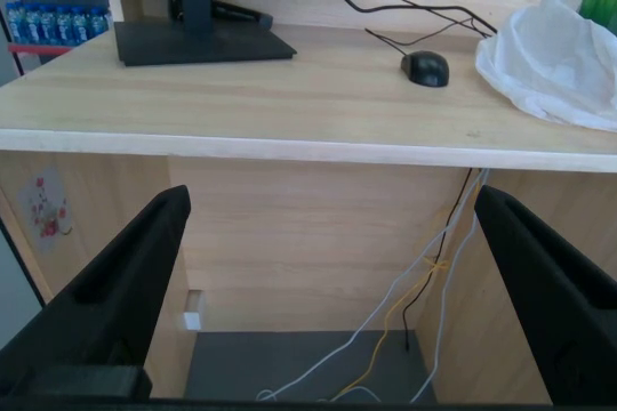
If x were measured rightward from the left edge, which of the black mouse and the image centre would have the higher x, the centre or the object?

the object

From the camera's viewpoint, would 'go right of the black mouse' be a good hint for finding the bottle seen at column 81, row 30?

no

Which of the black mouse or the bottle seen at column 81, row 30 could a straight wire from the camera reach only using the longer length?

the bottle

